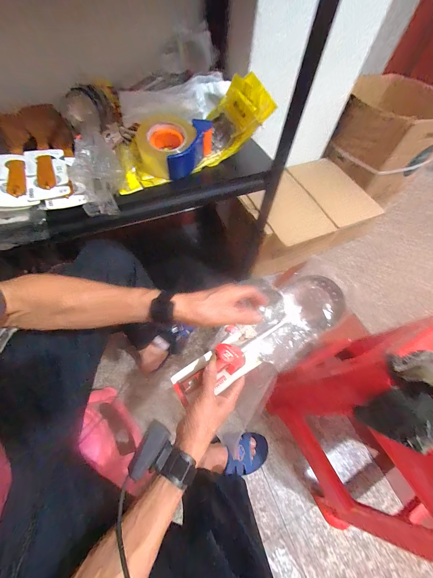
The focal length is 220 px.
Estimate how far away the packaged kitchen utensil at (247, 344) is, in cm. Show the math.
Opposite edges: (184, 405), (335, 282)
Physical span ≈ 38.7 cm
Span in the image = √((335 − 184)² + (405 − 282)²) = 195 px
Depth = focal length × physical span / span in the image = 220 × 38.7 / 195 = 43.7 cm
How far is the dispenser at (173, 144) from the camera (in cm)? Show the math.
Opposite edges: (133, 141), (211, 141)
Physical span ≈ 17.0 cm
Span in the image = 211 − 133 = 78 px
Depth = focal length × physical span / span in the image = 220 × 17.0 / 78 = 47.9 cm
